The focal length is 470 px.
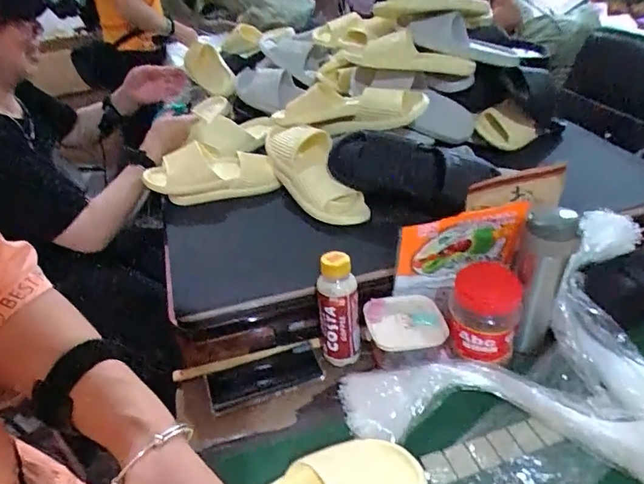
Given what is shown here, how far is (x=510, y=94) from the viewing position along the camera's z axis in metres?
0.984

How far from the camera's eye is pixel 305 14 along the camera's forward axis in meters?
1.662

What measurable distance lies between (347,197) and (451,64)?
0.347m

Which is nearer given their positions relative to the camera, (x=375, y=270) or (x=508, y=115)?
(x=375, y=270)

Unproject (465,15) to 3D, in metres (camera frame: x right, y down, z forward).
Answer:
(0.322, -0.508, 1.048)

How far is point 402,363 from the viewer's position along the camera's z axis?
667 millimetres

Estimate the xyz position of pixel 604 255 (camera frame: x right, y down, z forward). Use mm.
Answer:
(458, 21, 756)

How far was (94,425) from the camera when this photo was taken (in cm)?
30.9

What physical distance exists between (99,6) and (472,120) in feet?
4.191

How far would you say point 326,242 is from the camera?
802mm

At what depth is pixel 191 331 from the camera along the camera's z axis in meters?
0.682

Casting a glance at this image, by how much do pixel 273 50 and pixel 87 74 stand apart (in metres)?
0.833

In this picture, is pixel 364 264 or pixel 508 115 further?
pixel 508 115

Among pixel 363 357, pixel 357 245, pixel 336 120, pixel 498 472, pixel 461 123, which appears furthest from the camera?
pixel 461 123

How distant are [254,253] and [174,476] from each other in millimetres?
574

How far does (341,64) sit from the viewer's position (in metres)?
1.117

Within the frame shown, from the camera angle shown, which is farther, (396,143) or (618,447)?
(396,143)

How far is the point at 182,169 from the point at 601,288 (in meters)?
0.781

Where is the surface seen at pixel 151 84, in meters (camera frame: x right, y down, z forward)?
(-0.386, -0.357, 1.057)

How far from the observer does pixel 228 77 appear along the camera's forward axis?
4.153 feet

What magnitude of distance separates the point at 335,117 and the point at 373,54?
14.6cm

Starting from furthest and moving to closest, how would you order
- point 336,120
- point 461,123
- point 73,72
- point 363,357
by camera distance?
1. point 73,72
2. point 461,123
3. point 336,120
4. point 363,357

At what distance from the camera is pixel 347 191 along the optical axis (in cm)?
85.0
